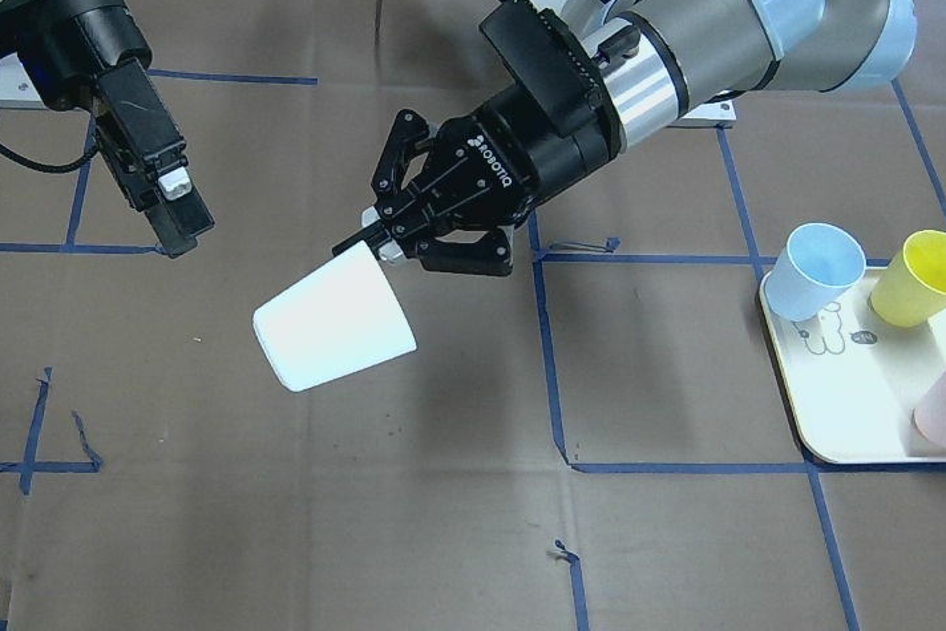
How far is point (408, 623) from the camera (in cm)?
78.8
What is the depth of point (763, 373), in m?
0.920
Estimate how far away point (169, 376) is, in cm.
89.2
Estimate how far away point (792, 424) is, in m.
0.894
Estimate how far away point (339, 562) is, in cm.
80.8
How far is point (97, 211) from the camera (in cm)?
98.5
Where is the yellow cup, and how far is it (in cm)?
(929, 272), 94.1 cm
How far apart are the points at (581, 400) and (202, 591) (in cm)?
39.6
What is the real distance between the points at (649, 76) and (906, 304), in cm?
54.2
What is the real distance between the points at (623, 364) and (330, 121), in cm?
42.8
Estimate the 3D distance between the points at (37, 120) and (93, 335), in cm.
29.5
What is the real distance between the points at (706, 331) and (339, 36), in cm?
55.5
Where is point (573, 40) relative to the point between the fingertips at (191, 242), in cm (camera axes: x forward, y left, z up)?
-9.7, -22.8, 10.1
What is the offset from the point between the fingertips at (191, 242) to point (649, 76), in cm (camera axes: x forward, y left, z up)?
-5.0, -28.3, 9.4
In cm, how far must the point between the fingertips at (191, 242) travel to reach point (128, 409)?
32.4
